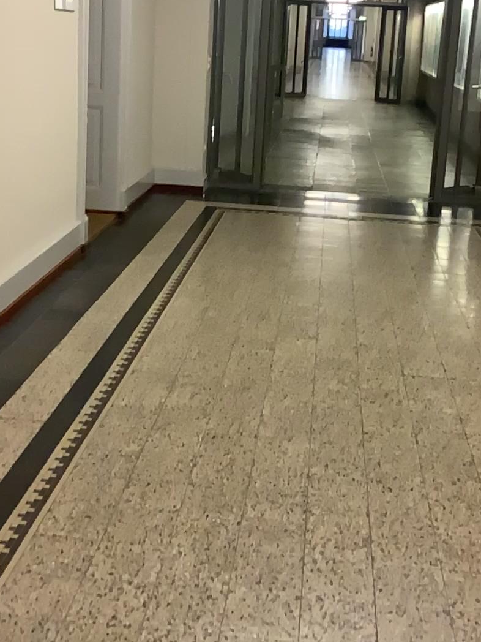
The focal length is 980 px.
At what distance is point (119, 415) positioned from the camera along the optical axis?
385cm

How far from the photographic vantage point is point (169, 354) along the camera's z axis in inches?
178

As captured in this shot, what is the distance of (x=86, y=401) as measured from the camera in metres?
3.95

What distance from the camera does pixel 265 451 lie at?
3.60 m

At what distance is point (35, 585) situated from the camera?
274 centimetres

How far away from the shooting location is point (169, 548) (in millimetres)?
2947

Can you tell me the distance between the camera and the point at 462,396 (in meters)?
4.22

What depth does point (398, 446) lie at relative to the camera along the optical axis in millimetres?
3696

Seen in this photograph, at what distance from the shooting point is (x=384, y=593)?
9.08ft
